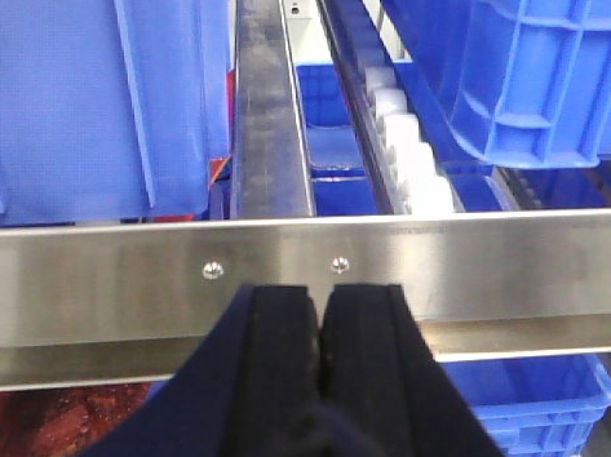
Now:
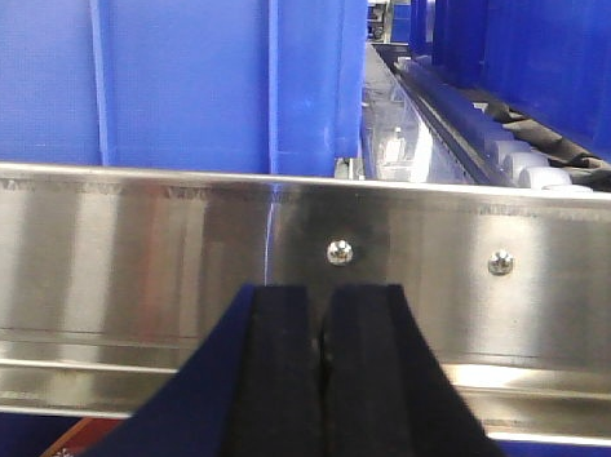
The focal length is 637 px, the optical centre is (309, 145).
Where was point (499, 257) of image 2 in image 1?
[339, 262]
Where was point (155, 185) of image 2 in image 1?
[55, 239]
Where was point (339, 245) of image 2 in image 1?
[212, 266]
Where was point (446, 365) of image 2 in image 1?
hidden
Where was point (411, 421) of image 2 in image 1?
on the gripper
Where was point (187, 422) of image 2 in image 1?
on the gripper
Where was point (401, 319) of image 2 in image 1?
on the gripper
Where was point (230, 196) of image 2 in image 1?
[121, 242]
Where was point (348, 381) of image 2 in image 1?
on the gripper
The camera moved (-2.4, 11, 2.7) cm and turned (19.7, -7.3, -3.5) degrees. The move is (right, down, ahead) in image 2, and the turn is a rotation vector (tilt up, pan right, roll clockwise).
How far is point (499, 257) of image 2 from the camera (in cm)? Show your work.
In image 1: (339, 262)
Lens distortion: small
With the camera's turn undone = (339, 262) rotated by (-19.7, 7.3, 3.5) degrees = (416, 523)
Parallax in y = 523 − 257 = 266 px
Pixels from centre = 523 − 145 = 378 px
Depth = (focal length × move down − pixels from centre × move ahead) / parallax = (637 × 11 − 378 × 2.7) / 266 = (7007 − 1020.6) / 266 = 5986.4 / 266 = 22.5 cm
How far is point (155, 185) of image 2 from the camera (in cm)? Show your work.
In image 1: (55, 239)
Lens distortion: small
With the camera's turn undone = (55, 239) rotated by (-19.7, 7.3, 3.5) degrees = (110, 460)
Parallax in y = 460 − 185 = 275 px
Pixels from centre = 460 − 145 = 315 px
Depth = (focal length × move down − pixels from centre × move ahead) / parallax = (637 × 11 − 315 × 2.7) / 275 = (7007 − 850.5) / 275 = 6156.5 / 275 = 22.4 cm
